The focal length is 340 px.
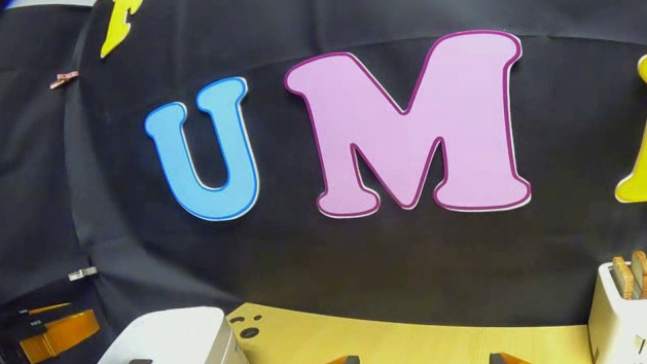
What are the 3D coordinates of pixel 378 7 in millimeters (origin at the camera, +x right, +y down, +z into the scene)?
(58, -286, 409)

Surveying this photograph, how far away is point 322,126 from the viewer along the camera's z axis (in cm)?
50.5

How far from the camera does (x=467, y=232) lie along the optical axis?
48.2 cm

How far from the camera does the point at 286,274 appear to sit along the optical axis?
26.96 inches

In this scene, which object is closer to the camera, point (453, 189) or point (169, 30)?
point (453, 189)

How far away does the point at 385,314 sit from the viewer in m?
0.632

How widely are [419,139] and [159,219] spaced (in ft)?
2.120

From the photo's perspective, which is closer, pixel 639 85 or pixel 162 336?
pixel 639 85

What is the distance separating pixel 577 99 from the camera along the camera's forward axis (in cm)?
33.9

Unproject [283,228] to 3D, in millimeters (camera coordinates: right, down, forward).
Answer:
(-79, 99, 626)

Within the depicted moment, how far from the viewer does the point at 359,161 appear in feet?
1.651

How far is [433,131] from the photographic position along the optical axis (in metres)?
0.438

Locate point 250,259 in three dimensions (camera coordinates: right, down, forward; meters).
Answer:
(-0.169, 0.188, 0.705)

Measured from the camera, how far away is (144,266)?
0.787 metres

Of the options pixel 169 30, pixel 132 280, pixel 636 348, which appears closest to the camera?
pixel 636 348

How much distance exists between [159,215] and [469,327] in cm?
76.8

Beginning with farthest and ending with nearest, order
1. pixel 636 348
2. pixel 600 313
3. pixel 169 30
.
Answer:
pixel 169 30
pixel 600 313
pixel 636 348

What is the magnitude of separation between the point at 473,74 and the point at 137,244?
0.907 metres

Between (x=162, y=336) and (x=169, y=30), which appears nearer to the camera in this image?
(x=162, y=336)

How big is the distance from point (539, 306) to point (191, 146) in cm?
77.0

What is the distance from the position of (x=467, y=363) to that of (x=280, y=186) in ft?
1.624

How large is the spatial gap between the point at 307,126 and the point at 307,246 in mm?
260

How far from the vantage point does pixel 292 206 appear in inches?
23.39
